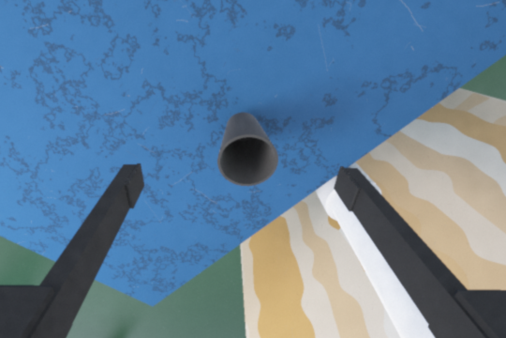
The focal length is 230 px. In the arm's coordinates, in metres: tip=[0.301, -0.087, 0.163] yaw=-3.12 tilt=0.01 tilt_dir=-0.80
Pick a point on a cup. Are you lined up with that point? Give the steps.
Cup: at (246, 152)
Spot straight below the gripper: (231, 83)
Gap right in the picture ~ 0.023 m
Gap up in the picture ~ -0.089 m
Picture right, in the arm's axes = (cos(yaw), sin(yaw)) = (cos(-3.12), sin(-3.12)) = (-1.000, -0.022)
Picture up, in the arm's axes = (-sin(yaw), cos(yaw)) = (0.022, -1.000)
Move = gap right * picture right + gap up * picture up = 0.023 * (-1.000, -0.022) + (-0.089) * (0.022, -1.000) = (-0.025, 0.088) m
New position = tip + move = (0.301, -0.087) + (-0.025, 0.088) = (0.276, 0.001) m
Distance to move = sqrt((-0.025)**2 + 0.088**2) = 0.091 m
Lined up (within 0.02 m)? 0.091 >= 0.02, so no
